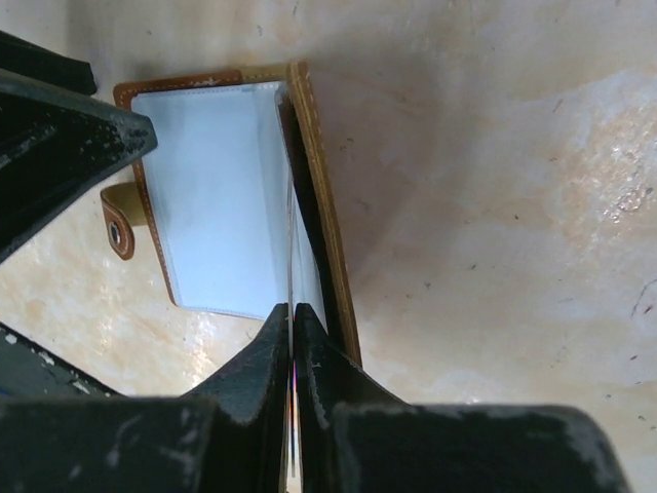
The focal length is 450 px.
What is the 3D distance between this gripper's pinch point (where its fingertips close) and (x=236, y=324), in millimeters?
72

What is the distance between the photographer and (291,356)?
105 mm

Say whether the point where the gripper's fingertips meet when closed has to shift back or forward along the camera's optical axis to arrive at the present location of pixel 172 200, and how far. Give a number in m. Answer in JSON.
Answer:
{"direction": "forward", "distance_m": 0.033}

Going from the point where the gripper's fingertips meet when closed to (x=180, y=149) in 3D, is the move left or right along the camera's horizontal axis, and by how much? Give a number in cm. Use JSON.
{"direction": "left", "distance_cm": 4.7}

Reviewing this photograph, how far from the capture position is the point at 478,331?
0.552 feet

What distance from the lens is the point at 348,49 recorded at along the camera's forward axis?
0.146m

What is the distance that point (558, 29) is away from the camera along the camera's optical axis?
4.92 inches

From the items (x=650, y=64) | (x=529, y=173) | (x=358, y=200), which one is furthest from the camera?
(x=358, y=200)

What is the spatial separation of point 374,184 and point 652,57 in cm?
8.4

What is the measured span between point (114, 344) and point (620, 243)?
24.9 cm

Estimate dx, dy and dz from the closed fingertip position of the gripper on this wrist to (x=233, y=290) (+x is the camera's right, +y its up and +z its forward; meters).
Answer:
(-0.030, 0.003, 0.042)

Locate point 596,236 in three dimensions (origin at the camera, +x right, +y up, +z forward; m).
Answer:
(0.084, 0.003, 0.142)

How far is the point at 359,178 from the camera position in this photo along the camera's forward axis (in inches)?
6.35

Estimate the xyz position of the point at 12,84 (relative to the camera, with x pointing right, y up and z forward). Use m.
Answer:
(-0.083, 0.042, 0.111)

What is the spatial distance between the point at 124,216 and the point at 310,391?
0.141 m

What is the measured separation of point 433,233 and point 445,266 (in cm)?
1.3

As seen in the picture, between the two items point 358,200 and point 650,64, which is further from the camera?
point 358,200

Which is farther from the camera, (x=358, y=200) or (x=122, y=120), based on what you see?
(x=358, y=200)

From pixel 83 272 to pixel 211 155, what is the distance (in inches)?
4.89

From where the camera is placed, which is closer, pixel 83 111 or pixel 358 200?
pixel 83 111

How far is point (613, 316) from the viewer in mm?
150

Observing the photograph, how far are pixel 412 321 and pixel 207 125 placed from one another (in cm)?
10.8

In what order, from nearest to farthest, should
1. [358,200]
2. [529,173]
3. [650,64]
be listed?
[650,64]
[529,173]
[358,200]

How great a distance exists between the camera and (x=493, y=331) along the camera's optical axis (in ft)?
0.545

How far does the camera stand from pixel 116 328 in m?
0.246

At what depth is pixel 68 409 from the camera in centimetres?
3.2

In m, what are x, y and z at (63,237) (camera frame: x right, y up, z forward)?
(-0.144, 0.005, 0.232)
